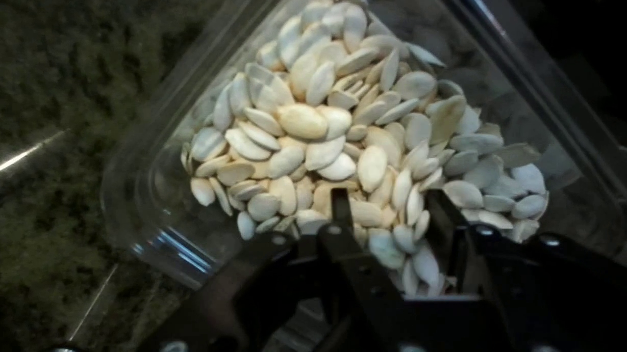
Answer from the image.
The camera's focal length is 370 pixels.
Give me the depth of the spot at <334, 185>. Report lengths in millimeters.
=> 158 mm
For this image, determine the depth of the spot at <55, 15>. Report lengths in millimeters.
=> 158 mm
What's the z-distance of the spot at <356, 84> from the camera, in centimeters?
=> 14.8 cm
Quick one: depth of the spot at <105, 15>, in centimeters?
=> 16.0 cm
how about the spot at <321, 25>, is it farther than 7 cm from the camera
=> Yes
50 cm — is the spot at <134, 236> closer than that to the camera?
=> Yes
